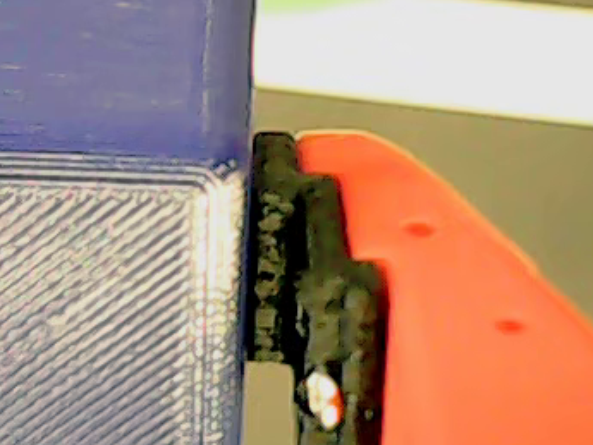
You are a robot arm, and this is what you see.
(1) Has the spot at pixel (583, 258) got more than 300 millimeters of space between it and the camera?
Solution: no
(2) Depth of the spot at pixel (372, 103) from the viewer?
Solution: 108 millimeters
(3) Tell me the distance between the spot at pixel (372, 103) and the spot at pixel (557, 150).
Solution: 19 millimeters
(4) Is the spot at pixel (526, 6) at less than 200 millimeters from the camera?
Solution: yes
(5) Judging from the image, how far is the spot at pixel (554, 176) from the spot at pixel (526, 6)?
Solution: 18 millimeters
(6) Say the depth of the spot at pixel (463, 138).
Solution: 109 millimeters
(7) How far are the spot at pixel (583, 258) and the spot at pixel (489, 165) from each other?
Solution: 15 millimeters
